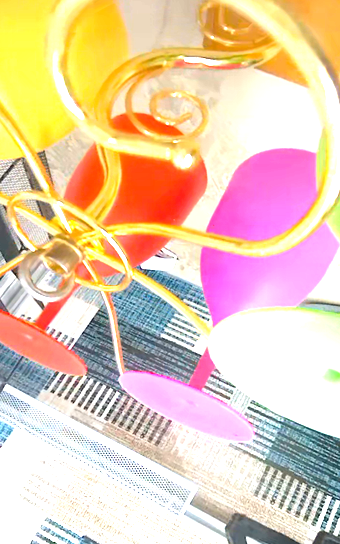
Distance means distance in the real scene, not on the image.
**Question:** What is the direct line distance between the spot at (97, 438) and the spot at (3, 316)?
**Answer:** 0.532 metres

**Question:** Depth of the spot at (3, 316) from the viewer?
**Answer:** 0.222 metres

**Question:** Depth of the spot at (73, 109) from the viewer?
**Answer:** 0.090 metres

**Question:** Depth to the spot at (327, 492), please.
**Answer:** 0.680 metres

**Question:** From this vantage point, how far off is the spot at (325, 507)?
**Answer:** 0.667 metres

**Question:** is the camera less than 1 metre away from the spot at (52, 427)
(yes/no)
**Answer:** yes

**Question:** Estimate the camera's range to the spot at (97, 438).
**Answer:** 0.678 metres

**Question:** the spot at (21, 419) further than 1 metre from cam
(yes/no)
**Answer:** no

